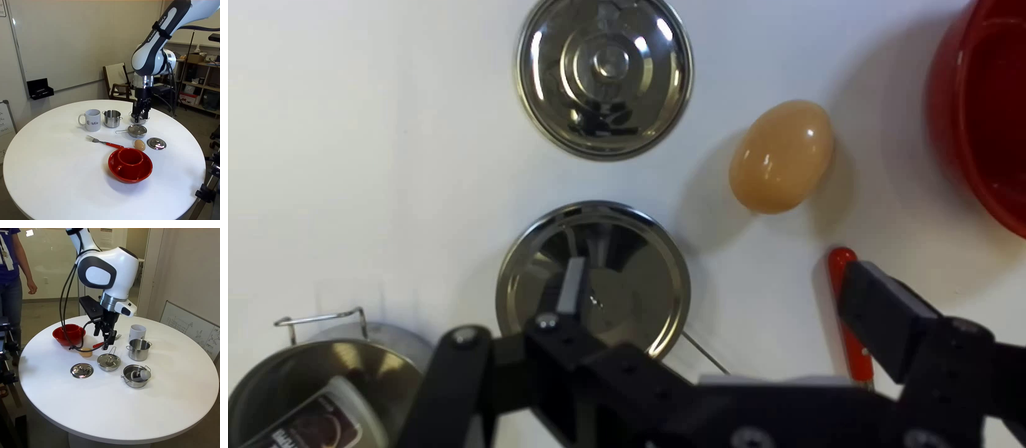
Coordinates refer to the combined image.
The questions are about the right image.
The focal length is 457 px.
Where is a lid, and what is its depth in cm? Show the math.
Location: (632, 267)
Edges: (504, 260), (689, 289)
Span in pixels = √((689 - 504)² + (289 - 260)²) = 187 px
Real span ≈ 9.7 cm
Distance from the camera = focal length · real span / span in pixels = 457 · 9.7 / 187 = 23.7 cm
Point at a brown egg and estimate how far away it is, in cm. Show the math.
Location: (781, 157)
Edges: (746, 208), (819, 105)
Span in pixels = √((819 - 746)² + (208 - 105)²) = 126 px
Real span ≈ 6.2 cm
Distance from the camera = focal length · real span / span in pixels = 457 · 6.2 / 126 = 22.5 cm
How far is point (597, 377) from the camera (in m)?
0.091
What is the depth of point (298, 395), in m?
0.228
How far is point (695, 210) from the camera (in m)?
0.261
